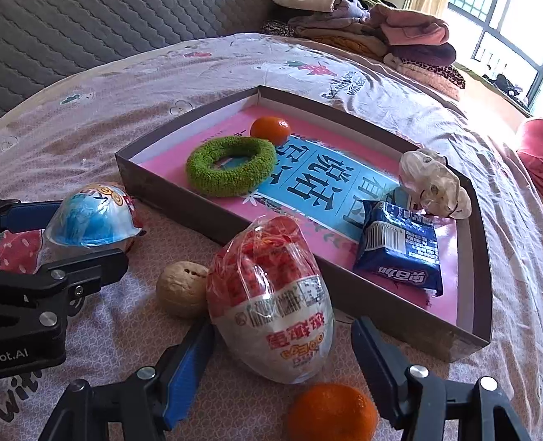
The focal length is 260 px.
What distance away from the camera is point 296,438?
79 millimetres

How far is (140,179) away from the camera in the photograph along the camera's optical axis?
0.17 metres

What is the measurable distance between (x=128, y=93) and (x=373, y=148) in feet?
1.24

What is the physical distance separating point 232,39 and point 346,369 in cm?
86.7

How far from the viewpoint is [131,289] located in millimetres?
132

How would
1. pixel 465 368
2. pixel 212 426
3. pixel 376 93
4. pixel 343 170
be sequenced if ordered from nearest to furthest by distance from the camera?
pixel 212 426 → pixel 465 368 → pixel 343 170 → pixel 376 93

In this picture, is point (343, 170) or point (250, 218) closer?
point (250, 218)

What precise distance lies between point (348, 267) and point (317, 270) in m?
0.06

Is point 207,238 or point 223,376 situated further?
point 207,238

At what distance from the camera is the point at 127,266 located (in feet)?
0.40

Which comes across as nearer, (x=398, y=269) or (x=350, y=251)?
(x=398, y=269)

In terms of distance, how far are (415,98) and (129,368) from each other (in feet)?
2.29

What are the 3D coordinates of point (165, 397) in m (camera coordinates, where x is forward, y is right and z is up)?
(0.061, -0.034, -0.053)

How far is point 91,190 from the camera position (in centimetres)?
11.7

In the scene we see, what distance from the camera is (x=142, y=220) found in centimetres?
17.3

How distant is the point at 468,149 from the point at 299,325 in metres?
0.51

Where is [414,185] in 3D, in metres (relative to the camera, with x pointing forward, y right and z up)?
(0.213, 0.133, 0.036)

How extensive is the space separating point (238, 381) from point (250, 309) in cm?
4.7

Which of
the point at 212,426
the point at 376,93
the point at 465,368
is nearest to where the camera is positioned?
the point at 212,426

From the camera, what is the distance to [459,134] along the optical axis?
16.66 inches

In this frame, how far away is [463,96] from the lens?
836 mm

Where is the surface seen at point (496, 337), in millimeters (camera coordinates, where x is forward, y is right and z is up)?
(134, 187, -89)

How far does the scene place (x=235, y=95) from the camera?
0.29m
